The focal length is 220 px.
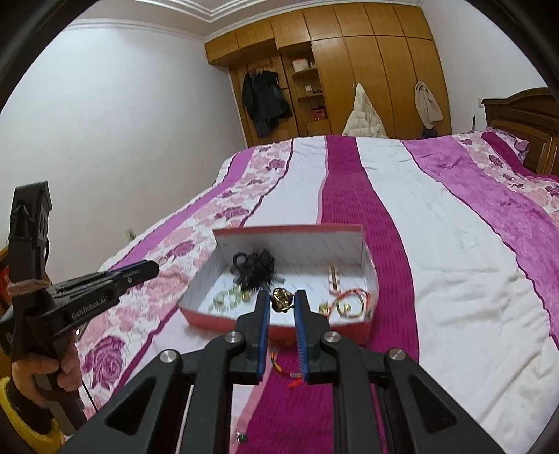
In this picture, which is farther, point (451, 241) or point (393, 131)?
point (393, 131)

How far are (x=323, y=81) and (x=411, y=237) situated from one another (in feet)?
7.977

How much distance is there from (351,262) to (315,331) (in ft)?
0.973

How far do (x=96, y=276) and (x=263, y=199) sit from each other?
0.615 meters

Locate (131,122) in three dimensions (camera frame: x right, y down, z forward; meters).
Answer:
(-1.302, -1.056, 1.325)

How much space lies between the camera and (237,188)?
0.933 m

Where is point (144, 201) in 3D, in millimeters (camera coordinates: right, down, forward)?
(-1186, -359, 1594)

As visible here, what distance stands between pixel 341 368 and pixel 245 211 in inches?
24.98

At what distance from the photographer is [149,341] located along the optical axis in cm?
28.0

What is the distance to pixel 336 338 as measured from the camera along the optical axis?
0.249 feet

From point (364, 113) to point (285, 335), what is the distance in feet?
8.102

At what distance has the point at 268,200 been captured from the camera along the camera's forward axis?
0.717 meters

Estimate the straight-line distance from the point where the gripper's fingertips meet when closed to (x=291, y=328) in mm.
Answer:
118

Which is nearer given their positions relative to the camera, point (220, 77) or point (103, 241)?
point (103, 241)

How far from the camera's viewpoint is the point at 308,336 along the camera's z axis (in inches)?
3.15

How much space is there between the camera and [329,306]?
0.294 meters

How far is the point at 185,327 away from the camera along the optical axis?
0.303 meters

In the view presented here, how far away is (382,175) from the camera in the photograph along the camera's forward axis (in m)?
0.779

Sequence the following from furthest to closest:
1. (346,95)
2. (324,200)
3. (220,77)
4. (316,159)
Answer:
(220,77) > (346,95) > (316,159) > (324,200)

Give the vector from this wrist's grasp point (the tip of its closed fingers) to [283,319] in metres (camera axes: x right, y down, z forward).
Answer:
(0.005, 0.073, 0.161)

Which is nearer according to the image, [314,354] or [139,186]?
[314,354]

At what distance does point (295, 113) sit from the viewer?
2.672 meters

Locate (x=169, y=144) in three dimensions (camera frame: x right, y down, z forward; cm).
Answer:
(-110.7, -99.3, 179.4)

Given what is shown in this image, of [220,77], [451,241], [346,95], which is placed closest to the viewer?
[451,241]

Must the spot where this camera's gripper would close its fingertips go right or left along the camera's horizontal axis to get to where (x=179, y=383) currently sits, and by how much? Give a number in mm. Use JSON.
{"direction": "left", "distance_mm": 36}

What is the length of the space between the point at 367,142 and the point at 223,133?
2215 mm

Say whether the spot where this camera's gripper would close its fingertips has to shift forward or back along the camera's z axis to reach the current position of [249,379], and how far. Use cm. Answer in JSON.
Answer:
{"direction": "back", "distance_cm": 6.4}
